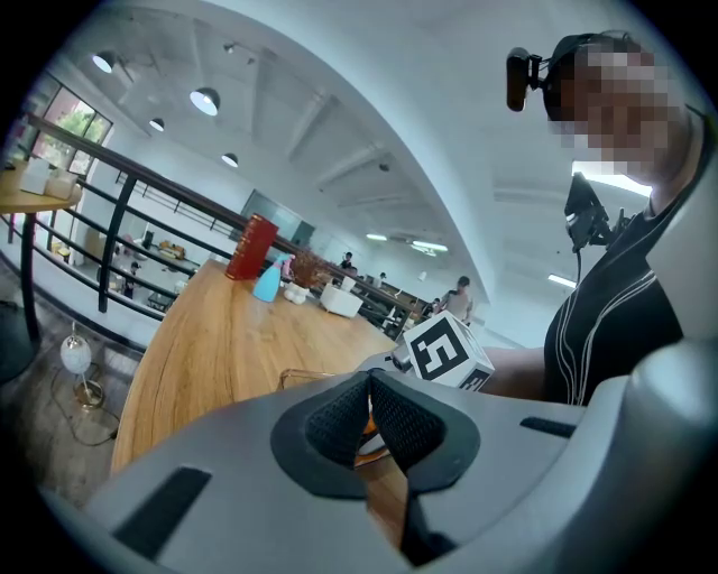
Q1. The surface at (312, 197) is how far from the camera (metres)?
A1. 5.43

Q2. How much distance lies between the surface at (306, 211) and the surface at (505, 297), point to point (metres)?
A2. 6.78

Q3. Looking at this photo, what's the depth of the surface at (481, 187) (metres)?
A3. 2.14

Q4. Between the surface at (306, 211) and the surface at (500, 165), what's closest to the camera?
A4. surface at (500, 165)

